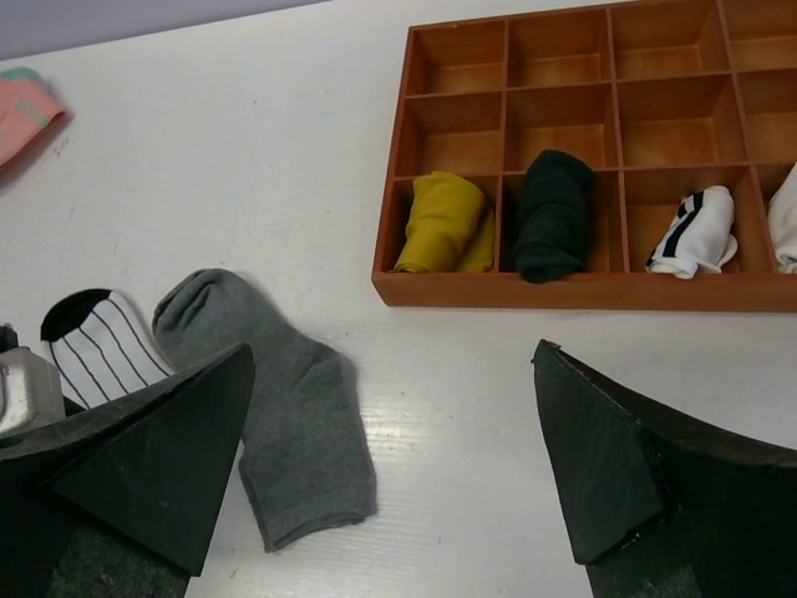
Which would survive longer if the image were gradually cropped from the right: the striped sock at (103, 354) or the grey sock at (305, 467)?
Answer:
the striped sock
If the camera were rotated 180 degrees about its viewing axis, would the grey sock at (305, 467) appear to the right of the gripper?
Answer:
yes
To close the sideways distance to the striped sock at (103, 354), should the arm shift right or left as seen by the wrist camera?
Answer:
left
